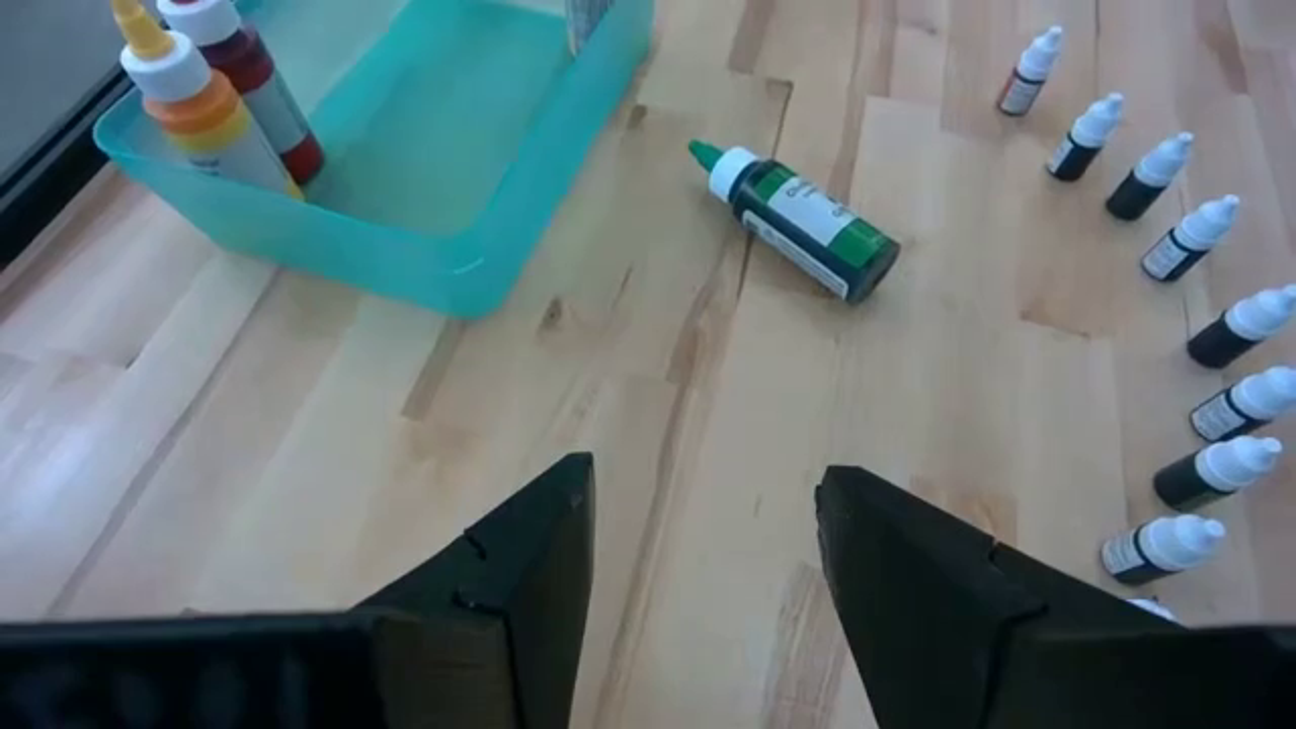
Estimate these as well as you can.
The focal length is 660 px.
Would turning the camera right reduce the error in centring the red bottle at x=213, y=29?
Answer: no
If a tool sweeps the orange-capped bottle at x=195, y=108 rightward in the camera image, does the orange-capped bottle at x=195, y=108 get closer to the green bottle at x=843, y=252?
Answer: yes
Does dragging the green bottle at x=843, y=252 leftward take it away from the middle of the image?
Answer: no
